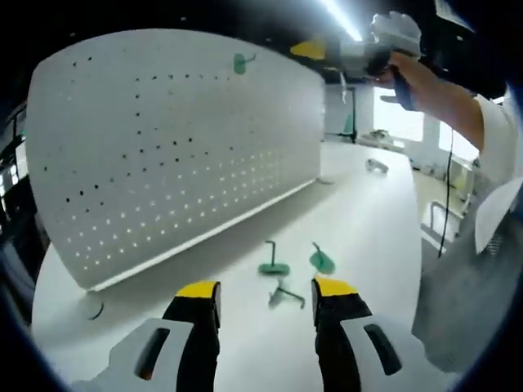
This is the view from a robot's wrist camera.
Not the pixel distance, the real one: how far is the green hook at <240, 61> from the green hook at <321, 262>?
The real-world distance between the green hook at <240, 61> and the green hook at <321, 262> is approximately 369 mm.
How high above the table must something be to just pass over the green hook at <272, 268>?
Measured up from the table, the highest point of the green hook at <272, 268> is at 18 mm.
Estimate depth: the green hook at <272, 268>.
The depth at the green hook at <272, 268> is 231 mm.
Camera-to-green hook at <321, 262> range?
The green hook at <321, 262> appears at a camera distance of 237 mm.
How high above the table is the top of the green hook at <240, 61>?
The top of the green hook at <240, 61> is 327 mm above the table.
